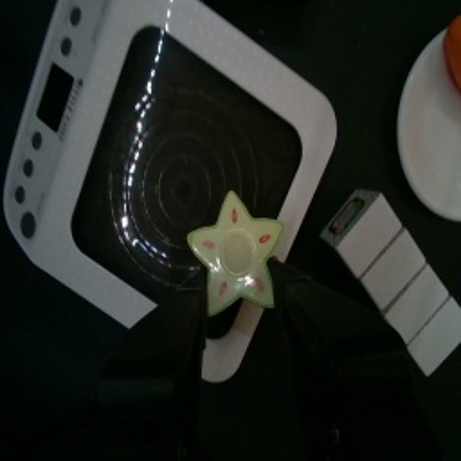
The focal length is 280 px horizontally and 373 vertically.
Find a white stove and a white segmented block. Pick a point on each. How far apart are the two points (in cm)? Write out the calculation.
White stove: pixel (180, 162), depth ≈ 20.0 cm
White segmented block: pixel (389, 276), depth ≈ 17.4 cm
Difference in the image plane ≈ 14.6 cm
Depth difference = 20.0 − 17.4 = 2.6 cm
Total distance = √(difference in the image plane² + depth difference²) = √(14.6² + 2.6²) = 14.8 cm
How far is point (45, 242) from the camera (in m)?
0.20
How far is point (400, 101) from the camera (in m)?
0.19
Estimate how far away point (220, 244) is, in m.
0.13
